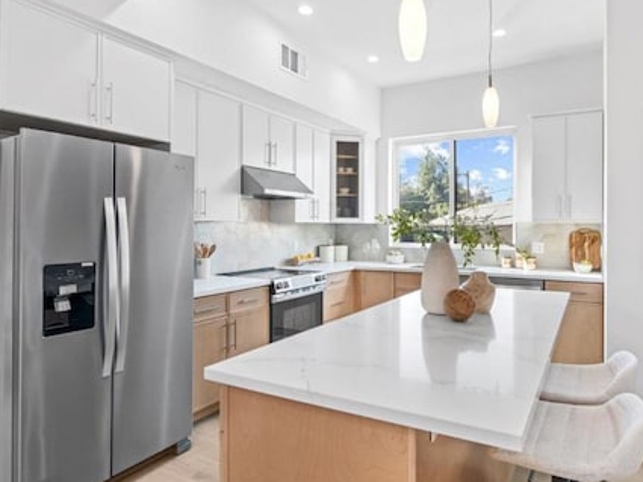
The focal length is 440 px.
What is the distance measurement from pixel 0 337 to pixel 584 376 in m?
2.59

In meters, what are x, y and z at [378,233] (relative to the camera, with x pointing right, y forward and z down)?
(0.73, 5.47, -0.10)

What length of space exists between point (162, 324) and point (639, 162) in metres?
3.08

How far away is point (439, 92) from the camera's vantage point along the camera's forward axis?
197 inches

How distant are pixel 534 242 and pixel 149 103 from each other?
365 centimetres

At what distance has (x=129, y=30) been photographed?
258 centimetres

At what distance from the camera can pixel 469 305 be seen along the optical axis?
1885mm

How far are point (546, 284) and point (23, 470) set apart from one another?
3702mm

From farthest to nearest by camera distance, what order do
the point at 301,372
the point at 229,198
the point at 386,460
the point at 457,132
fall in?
the point at 457,132 → the point at 229,198 → the point at 301,372 → the point at 386,460

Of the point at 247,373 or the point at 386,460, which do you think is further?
the point at 247,373

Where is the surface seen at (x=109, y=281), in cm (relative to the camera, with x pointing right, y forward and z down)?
(-105, 233, 20)

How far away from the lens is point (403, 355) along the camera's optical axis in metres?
1.45

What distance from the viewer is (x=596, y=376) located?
1821mm

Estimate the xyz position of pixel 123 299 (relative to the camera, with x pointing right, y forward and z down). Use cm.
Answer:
(-101, 239, 30)

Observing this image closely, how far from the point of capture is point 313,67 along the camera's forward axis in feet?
13.5

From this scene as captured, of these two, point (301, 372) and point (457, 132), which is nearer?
point (301, 372)

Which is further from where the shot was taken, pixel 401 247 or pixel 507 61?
pixel 401 247

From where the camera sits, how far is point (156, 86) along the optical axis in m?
2.81

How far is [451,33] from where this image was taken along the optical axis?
374cm

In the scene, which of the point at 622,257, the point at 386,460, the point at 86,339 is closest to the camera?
the point at 386,460

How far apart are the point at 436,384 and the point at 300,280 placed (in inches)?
110

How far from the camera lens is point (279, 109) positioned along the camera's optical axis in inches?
161

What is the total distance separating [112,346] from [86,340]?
122 millimetres
